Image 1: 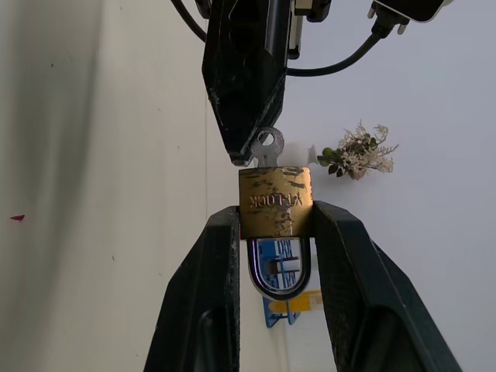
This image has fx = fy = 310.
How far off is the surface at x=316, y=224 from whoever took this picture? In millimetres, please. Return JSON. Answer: {"result_mm": 95}
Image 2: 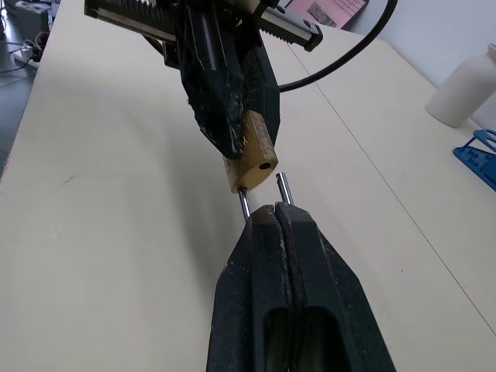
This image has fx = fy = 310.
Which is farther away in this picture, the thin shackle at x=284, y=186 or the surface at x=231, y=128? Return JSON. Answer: {"result": "thin shackle at x=284, y=186"}
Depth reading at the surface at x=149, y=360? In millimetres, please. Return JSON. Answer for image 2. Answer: {"result_mm": 166}
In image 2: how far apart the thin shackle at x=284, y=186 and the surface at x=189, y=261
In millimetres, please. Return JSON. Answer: {"result_mm": 118}
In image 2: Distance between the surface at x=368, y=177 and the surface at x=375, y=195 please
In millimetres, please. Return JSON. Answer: {"result_mm": 29}
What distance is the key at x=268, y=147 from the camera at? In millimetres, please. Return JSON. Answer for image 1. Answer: {"result_mm": 107}
